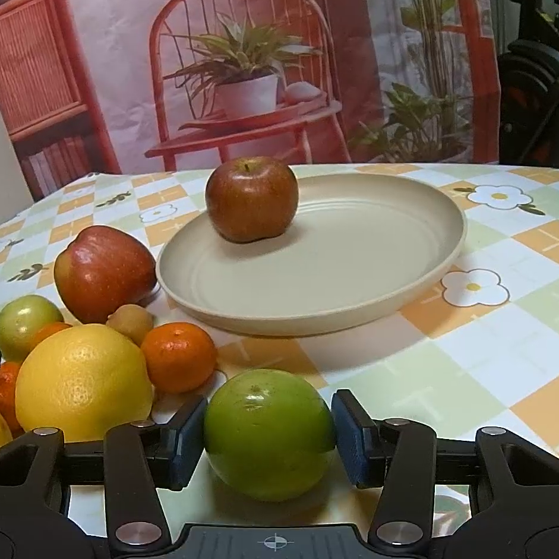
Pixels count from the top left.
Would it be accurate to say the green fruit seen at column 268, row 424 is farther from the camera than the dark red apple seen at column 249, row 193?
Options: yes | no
no
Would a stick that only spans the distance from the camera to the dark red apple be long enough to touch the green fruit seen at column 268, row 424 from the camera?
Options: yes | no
yes
